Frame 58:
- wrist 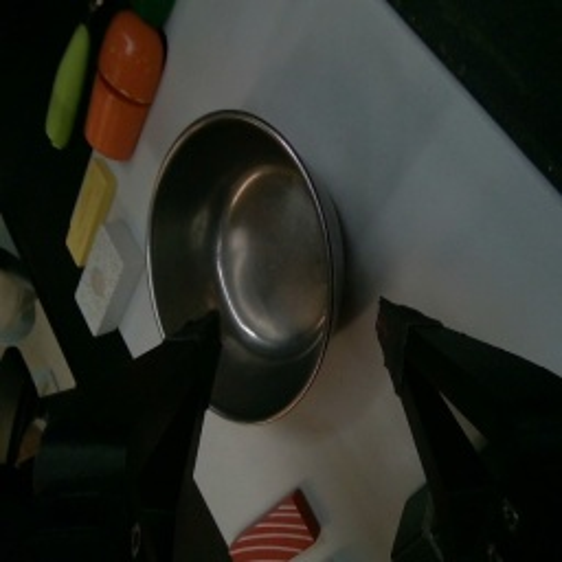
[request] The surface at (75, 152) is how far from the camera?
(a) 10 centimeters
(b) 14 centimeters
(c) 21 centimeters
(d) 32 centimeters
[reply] (d)
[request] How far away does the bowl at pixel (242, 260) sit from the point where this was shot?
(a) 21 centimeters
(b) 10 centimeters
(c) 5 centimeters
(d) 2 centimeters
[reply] (a)
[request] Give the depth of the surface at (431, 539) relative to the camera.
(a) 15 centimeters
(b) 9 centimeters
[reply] (a)
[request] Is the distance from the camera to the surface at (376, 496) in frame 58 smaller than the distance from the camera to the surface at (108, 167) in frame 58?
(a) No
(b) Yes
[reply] (b)
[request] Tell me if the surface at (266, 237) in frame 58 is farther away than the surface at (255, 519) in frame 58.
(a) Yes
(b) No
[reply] (b)
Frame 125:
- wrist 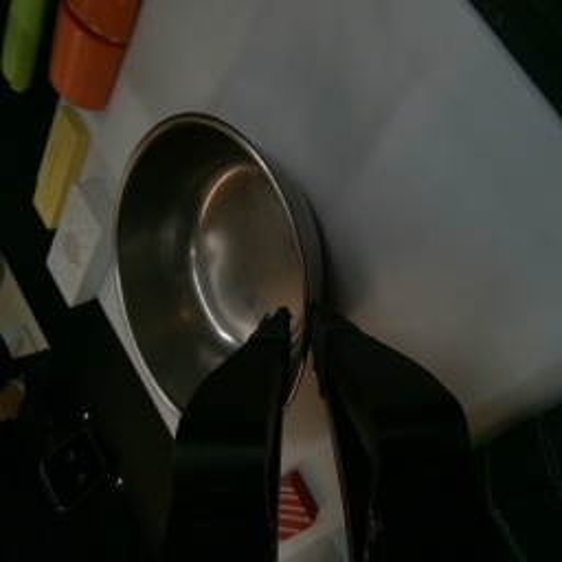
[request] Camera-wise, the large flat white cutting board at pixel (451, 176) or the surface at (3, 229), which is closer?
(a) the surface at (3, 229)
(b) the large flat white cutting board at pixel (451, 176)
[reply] (b)
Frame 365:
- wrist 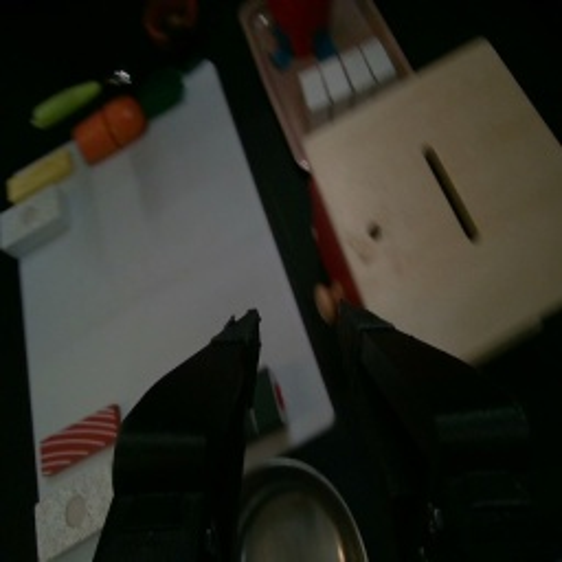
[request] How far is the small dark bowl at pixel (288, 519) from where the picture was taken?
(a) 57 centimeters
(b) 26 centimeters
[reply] (b)
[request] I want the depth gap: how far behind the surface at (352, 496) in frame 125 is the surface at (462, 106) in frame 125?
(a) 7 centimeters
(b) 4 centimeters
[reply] (b)
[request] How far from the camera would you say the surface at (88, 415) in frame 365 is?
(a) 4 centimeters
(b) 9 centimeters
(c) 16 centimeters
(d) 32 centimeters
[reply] (d)
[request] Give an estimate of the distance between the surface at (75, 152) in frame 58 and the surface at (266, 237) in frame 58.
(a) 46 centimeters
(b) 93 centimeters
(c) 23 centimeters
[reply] (c)
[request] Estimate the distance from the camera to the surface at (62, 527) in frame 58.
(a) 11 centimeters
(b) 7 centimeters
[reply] (b)
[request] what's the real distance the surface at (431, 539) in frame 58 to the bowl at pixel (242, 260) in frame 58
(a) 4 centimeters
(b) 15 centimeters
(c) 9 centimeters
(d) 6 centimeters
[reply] (b)
